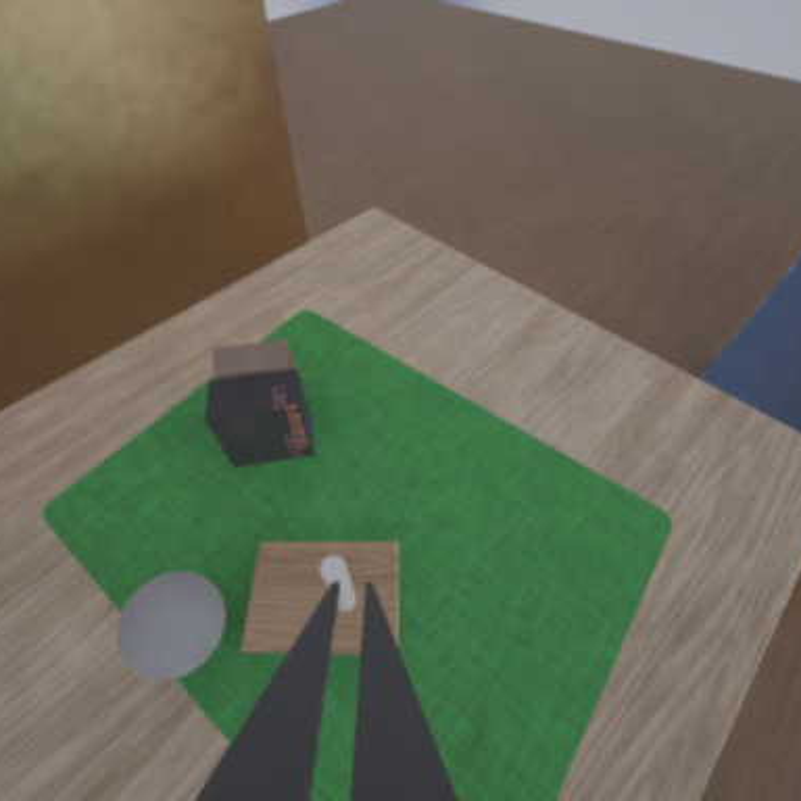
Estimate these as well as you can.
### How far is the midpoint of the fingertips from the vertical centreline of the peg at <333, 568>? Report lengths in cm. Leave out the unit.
3

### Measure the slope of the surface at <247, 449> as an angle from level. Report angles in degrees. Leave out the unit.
90

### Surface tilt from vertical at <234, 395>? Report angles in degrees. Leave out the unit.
90

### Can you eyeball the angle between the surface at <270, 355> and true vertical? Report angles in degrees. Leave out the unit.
70

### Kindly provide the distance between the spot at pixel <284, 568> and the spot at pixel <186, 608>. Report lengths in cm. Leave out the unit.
7

